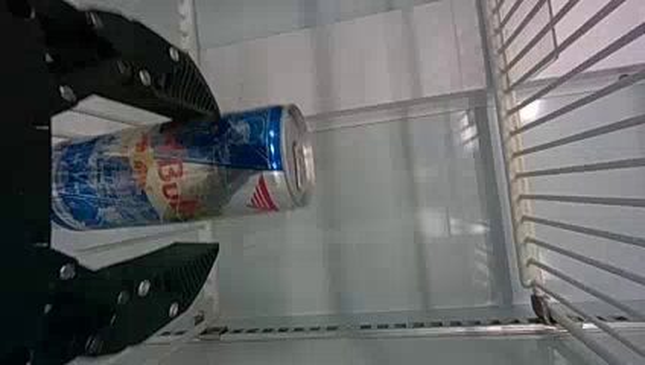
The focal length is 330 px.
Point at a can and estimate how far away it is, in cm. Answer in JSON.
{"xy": [200, 169], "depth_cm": 14.6}
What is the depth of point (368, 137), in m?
0.31
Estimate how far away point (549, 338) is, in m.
0.23
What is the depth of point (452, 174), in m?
0.30
